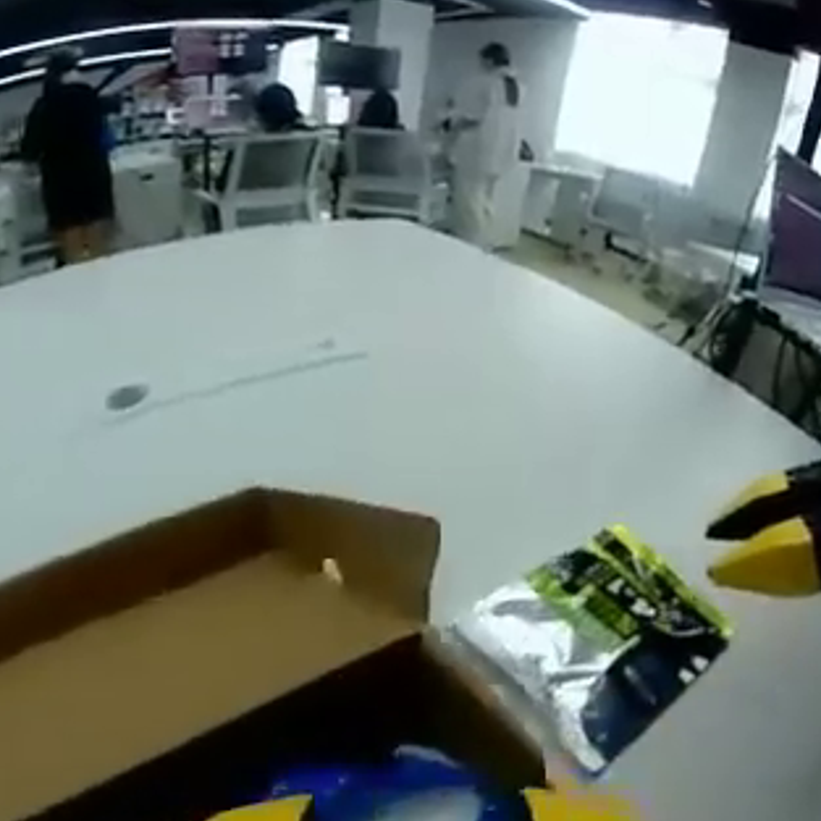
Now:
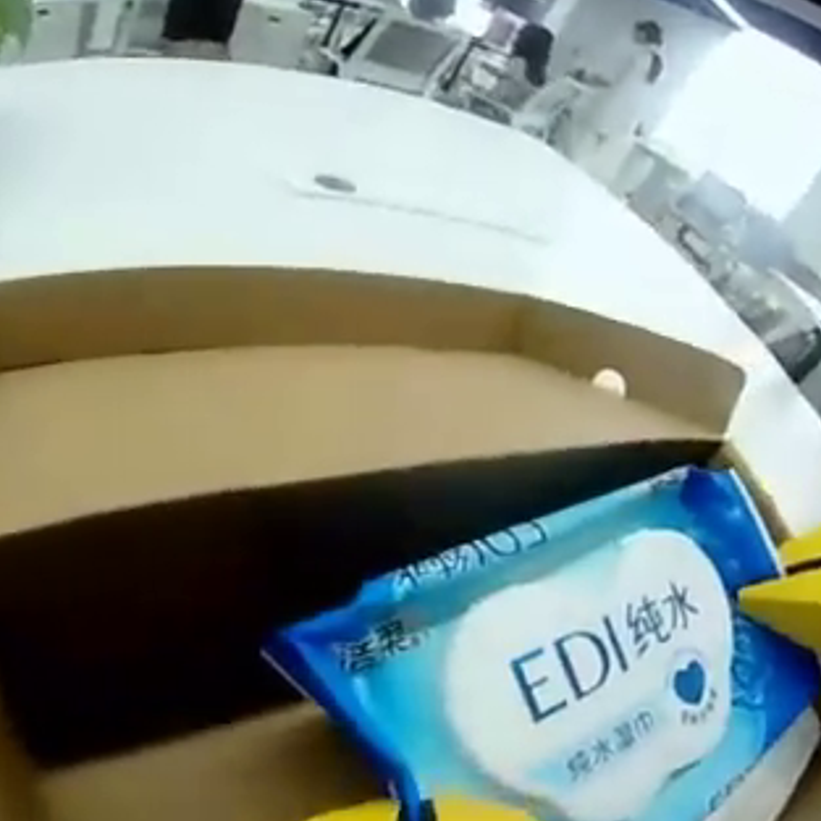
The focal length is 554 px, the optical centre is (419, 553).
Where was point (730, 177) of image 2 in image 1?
[631, 164]
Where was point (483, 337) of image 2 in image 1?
[228, 552]
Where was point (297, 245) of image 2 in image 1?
[77, 501]
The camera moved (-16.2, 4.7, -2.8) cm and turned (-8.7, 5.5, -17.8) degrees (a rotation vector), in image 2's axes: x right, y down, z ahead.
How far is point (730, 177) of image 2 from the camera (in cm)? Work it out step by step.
Same point in image 1: (631, 164)
Lens distortion: too large to triangulate
Estimated depth ≈ 331.3 cm
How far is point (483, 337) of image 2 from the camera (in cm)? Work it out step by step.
Same point in image 1: (228, 552)
Lens distortion: too large to triangulate
Estimated depth ≈ 31.1 cm
